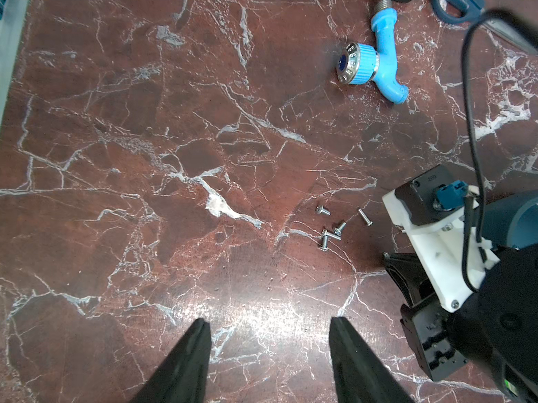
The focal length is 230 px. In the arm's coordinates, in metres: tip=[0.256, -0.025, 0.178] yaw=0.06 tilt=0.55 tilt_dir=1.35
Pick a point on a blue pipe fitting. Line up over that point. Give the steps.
Blue pipe fitting: pixel (367, 64)
Spot straight below the gripper: (244, 253)
Error right in the image ≈ 0.127 m
Error up in the image ≈ 0.191 m
Image right, in the arm's axes = (cos(yaw), sin(yaw)) = (cos(0.06), sin(0.06)) = (0.998, 0.060)
Image up, in the arm's axes = (-sin(yaw), cos(yaw)) = (-0.060, 0.998)
Move = error right × image right + error up × image up = 0.127 × (0.998, 0.060) + 0.191 × (-0.060, 0.998) = (0.115, 0.198) m
Goal = tip + move = (0.256, -0.025) + (0.115, 0.198) = (0.371, 0.173) m
Distance to move = √(0.115² + 0.198²) = 0.229 m
Lined up to begin with (within 0.02 m)? 0.229 ≥ 0.02, so no
